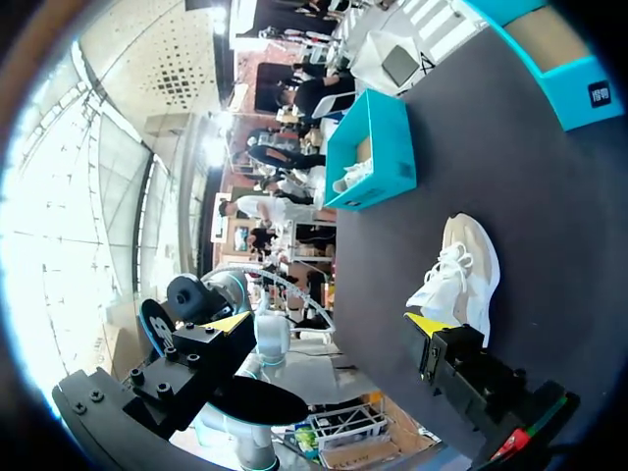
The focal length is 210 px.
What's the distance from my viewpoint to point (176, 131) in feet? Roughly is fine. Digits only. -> 13
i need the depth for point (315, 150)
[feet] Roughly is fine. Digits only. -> 13
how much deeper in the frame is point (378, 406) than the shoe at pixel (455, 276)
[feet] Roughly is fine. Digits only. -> 5
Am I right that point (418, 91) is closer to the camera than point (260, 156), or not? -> Yes
